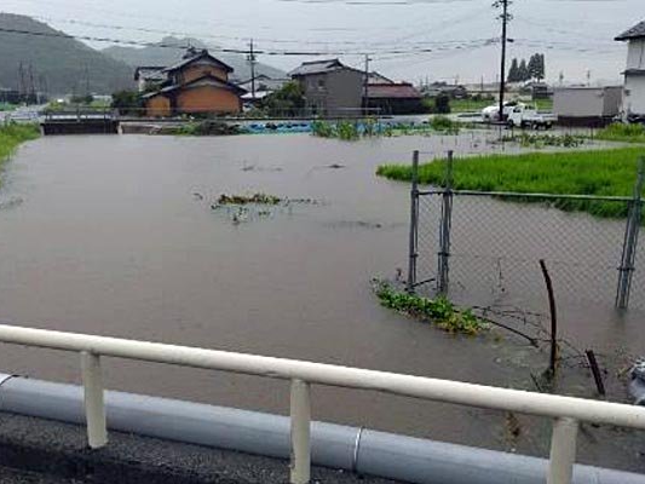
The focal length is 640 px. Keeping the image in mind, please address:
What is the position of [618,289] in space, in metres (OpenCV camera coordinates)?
(2.86, 0.46, 6.18)

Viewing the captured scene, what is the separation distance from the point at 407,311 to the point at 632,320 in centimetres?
204

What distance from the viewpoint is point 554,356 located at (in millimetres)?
4629

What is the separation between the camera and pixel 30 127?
33.8 metres

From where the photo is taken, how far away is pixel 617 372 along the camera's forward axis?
474 cm

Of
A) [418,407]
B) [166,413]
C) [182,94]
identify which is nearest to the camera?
[166,413]

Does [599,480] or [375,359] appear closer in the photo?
[599,480]

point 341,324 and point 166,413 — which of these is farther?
point 341,324

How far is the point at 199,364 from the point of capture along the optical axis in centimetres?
229

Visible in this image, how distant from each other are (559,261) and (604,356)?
122 inches

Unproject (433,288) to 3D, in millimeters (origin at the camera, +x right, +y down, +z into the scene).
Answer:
(1184, 496, 6778)

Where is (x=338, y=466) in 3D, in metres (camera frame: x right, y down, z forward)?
(0.06, 0.90, 2.56)

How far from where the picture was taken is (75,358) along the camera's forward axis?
4.95 m

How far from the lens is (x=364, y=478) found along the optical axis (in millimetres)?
2544

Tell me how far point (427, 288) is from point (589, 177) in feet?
25.7

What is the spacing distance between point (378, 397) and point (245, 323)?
1824 mm

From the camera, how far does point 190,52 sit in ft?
194

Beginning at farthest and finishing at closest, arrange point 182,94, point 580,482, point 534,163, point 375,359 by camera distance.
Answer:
point 182,94
point 534,163
point 375,359
point 580,482

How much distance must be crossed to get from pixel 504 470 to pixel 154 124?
39.0m

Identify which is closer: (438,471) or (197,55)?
(438,471)

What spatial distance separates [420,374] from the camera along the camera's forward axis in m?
4.73

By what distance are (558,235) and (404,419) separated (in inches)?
249

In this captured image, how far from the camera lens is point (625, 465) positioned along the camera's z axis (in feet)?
11.5
